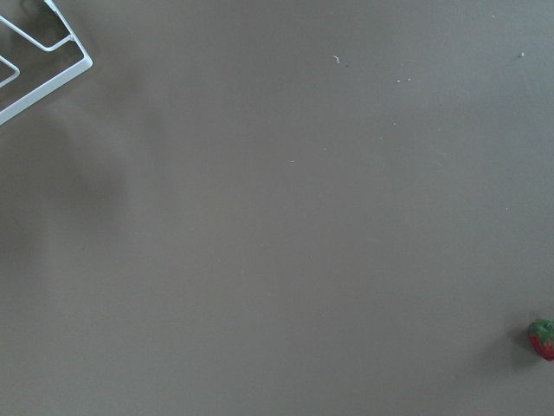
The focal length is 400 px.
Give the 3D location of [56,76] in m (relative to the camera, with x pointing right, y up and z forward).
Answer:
(-0.197, 0.119, 0.359)

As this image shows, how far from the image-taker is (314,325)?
35.1 centimetres

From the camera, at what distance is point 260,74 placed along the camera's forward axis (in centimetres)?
37.3

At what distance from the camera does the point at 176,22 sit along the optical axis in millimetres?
377

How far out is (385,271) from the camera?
35.7 cm

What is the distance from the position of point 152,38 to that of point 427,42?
10.12 inches

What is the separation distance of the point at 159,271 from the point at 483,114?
1.073 ft

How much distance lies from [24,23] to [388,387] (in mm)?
464

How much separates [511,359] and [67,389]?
385 mm

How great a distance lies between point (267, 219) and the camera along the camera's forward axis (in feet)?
1.180

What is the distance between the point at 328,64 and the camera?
0.375 metres

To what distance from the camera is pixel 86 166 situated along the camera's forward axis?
0.362m

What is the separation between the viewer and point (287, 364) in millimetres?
348

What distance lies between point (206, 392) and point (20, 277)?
7.50 inches

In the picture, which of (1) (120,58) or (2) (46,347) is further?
(1) (120,58)

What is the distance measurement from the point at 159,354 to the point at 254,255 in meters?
0.117

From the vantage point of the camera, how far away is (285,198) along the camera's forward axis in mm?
362

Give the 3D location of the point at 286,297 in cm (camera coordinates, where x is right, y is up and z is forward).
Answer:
(0.8, -7.6, 35.3)

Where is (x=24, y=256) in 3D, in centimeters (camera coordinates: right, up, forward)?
(-22.2, -4.1, 35.3)
